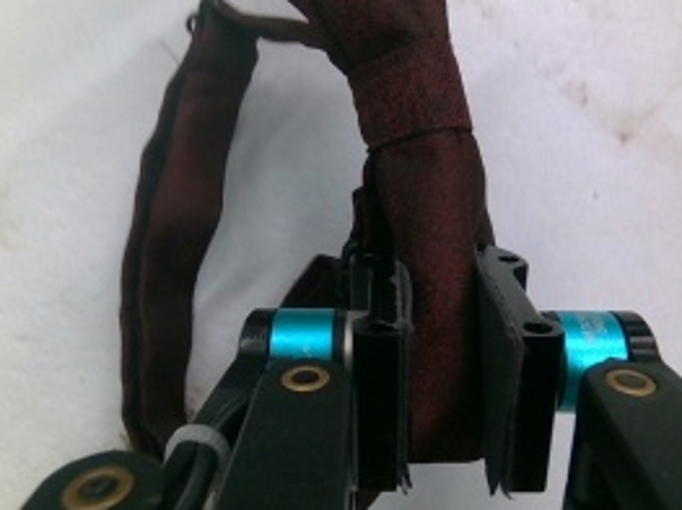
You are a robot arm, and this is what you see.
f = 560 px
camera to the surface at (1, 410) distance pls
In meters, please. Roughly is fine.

~0.14 metres

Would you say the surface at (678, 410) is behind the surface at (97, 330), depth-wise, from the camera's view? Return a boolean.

false

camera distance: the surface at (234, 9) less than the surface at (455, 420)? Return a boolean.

false

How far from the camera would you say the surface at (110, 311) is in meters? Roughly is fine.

~0.14 metres

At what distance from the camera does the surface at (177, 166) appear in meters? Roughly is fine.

~0.15 metres

